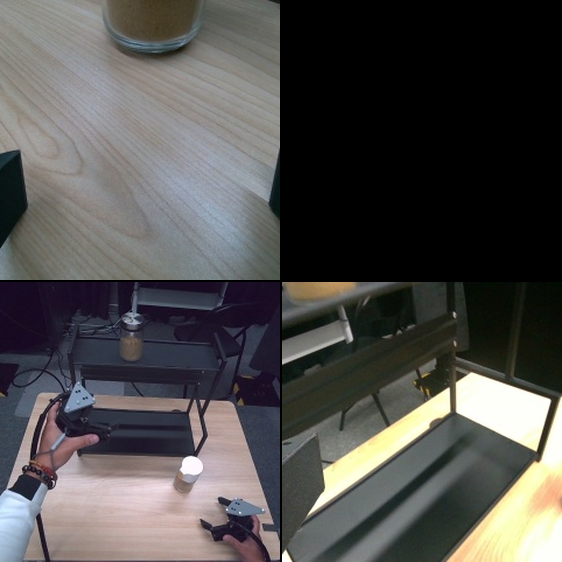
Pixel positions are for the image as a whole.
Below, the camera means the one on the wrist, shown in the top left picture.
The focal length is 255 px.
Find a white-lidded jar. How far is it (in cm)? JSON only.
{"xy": [151, 23], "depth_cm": 14.3}
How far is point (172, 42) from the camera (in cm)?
15.5
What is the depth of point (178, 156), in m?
0.119
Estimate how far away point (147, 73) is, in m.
0.154
